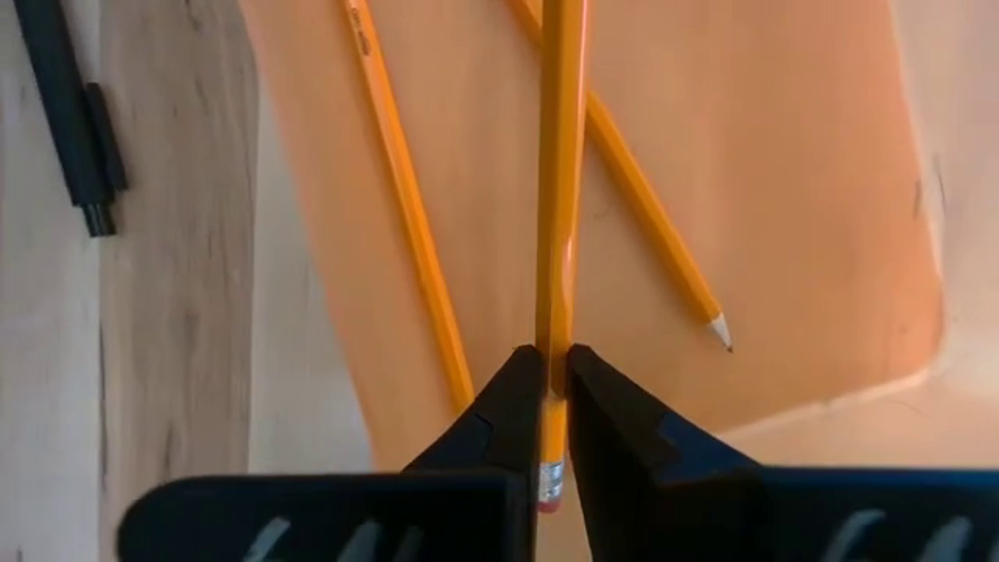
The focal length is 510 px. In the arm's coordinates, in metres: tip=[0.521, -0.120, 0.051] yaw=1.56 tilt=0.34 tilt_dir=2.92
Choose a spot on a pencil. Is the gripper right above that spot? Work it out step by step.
Pencil: pixel (558, 188)
Where the gripper would land: (533, 338)
Offset right in the image ~ -0.003 m
Offset up in the image ~ 0.036 m
Image right, in the arm's axes = (cos(yaw), sin(yaw)) = (cos(1.56), sin(1.56)) = (0.011, 1.000)
Image up, in the arm's axes = (-sin(yaw), cos(yaw)) = (-1.000, 0.011)
Move = offset right * image right + offset up * image up = -0.003 * (0.011, 1.000) + 0.036 * (-1.000, 0.011) = (-0.036, -0.003) m
Goal = tip + move = (0.521, -0.120) + (-0.036, -0.003) = (0.485, -0.123) m
Length of the move = sqrt((-0.036)**2 + (-0.003)**2) = 0.036 m
Lined up (within 0.02 m)? 0.036 >= 0.02, so no
